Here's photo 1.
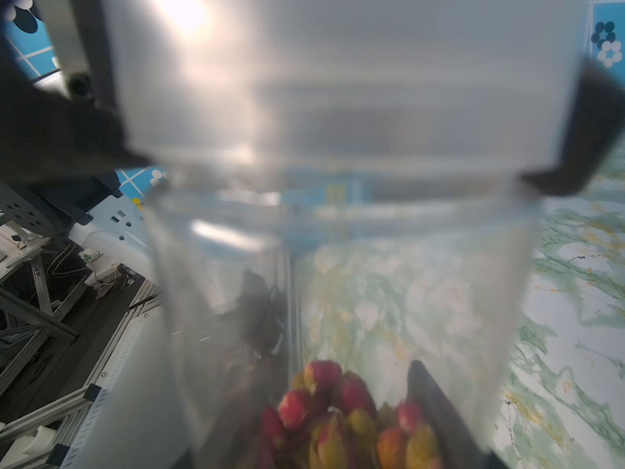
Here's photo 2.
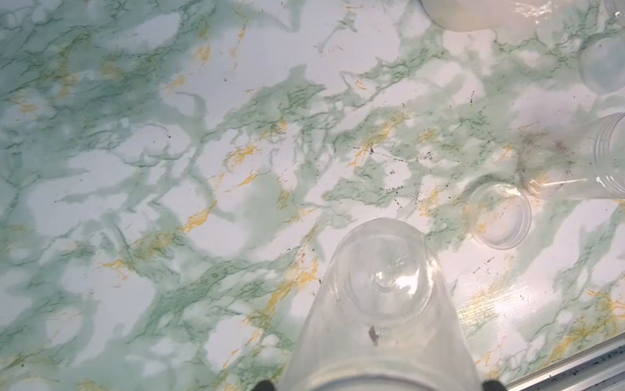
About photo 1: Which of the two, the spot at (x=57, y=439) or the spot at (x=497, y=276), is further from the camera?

spot at (x=57, y=439)

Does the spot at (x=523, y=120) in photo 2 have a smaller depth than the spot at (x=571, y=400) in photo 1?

no

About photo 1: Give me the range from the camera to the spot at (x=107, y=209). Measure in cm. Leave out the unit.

32.8

